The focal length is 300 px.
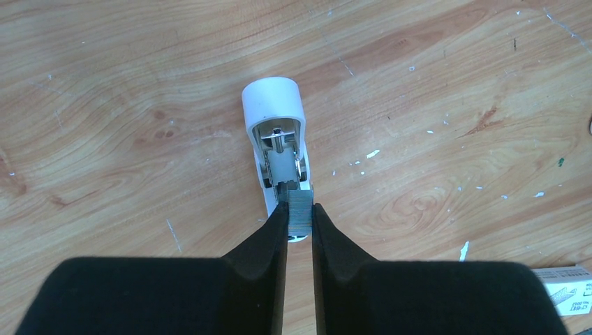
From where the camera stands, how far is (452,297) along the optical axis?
0.032 metres

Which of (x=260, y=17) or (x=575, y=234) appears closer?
(x=260, y=17)

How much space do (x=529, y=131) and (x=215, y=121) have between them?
198mm

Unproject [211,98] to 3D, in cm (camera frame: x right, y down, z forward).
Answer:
(-5.0, -4.0, 16.7)

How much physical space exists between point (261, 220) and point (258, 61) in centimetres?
9.4

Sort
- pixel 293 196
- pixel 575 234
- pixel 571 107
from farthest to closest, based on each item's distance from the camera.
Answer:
pixel 575 234 → pixel 571 107 → pixel 293 196

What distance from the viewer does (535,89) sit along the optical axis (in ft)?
0.610

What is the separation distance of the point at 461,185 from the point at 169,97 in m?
0.188

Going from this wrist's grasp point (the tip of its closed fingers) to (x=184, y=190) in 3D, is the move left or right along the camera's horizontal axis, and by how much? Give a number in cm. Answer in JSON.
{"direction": "left", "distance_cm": 6.9}

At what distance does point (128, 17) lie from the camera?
15.2 cm

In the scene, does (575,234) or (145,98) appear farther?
(575,234)

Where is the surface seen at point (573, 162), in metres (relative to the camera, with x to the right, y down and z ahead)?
(0.185, -0.005, 0.203)

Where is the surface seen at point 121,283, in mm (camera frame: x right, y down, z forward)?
(-20, 12, 33)

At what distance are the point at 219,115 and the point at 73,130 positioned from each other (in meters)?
0.079

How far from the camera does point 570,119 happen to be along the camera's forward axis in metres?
0.194

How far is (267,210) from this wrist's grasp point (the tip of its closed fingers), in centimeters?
4.4

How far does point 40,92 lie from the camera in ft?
0.513

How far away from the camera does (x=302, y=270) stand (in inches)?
7.93

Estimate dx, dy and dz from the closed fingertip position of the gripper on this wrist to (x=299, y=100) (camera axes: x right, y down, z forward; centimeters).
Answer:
(0.0, -4.4, -4.1)

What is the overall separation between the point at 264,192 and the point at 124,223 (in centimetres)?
8.8

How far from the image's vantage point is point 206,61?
16.2cm

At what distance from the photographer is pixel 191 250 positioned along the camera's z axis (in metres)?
0.189

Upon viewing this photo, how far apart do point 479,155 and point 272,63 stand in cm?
14.3

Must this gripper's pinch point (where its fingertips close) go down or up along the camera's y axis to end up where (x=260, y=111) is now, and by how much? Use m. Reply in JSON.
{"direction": "up", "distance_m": 0.039}

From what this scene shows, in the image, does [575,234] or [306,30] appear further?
[575,234]

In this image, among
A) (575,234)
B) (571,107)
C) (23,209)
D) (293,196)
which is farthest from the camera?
(575,234)

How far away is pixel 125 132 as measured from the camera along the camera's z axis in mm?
166
